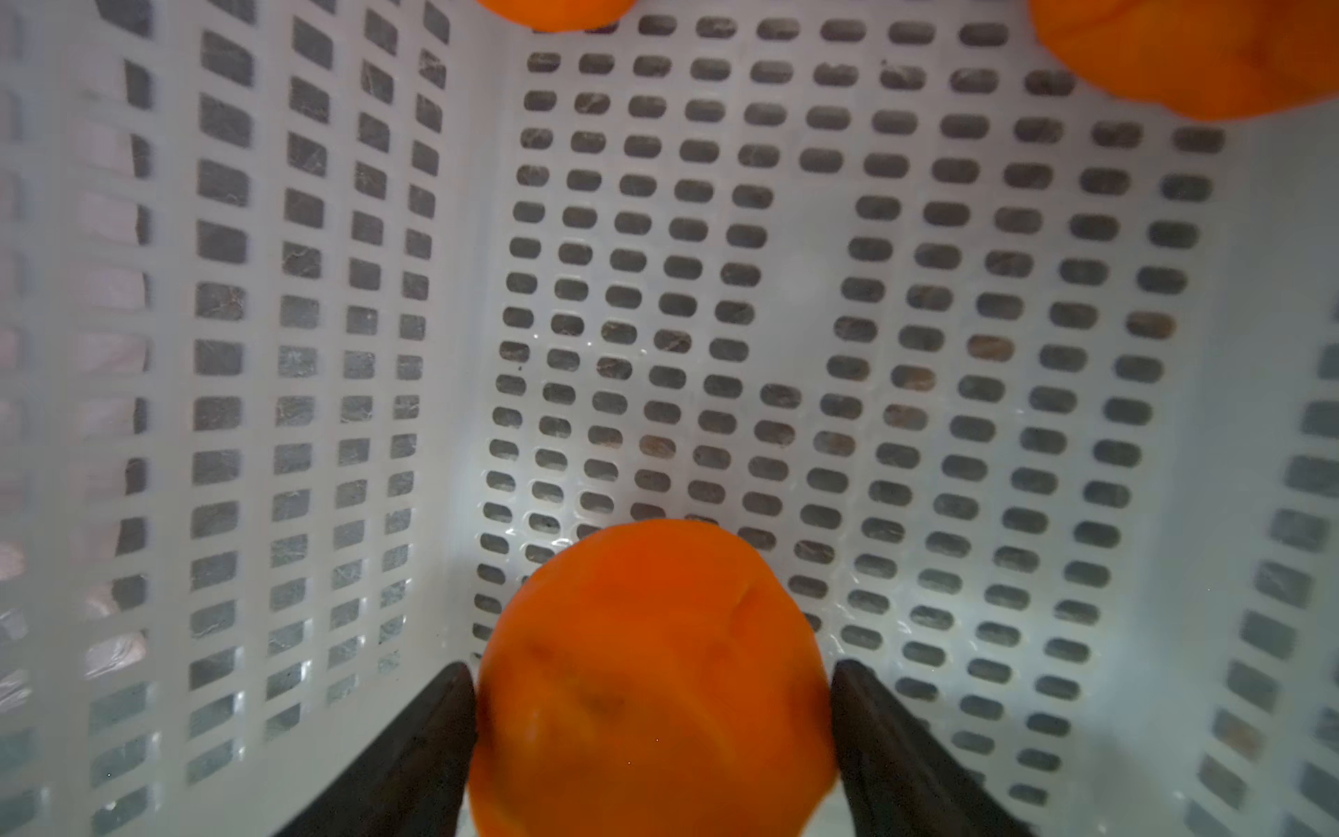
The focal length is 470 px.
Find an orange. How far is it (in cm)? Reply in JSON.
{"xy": [653, 681], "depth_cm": 7.9}
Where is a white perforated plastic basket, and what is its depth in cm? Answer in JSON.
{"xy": [443, 289], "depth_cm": 14.0}
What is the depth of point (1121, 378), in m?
0.114
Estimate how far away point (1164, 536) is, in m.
0.116
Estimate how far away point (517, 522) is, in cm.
15.2
